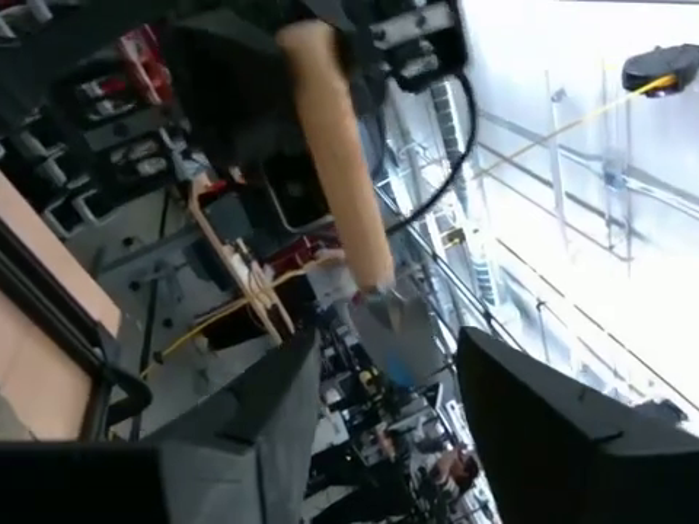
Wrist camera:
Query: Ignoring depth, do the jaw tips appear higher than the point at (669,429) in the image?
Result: Yes.
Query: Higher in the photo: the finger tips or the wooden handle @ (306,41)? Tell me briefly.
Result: In the photo, the wooden handle @ (306,41) appears higher than the finger tips.
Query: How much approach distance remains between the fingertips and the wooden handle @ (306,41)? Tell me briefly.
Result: Estimated 2.1 inches.
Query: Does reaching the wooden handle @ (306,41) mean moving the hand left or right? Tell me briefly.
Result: Easy: left.
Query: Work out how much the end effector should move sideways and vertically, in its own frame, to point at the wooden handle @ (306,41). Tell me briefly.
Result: You'd move 0.8 inches left and 2.7 inches up.
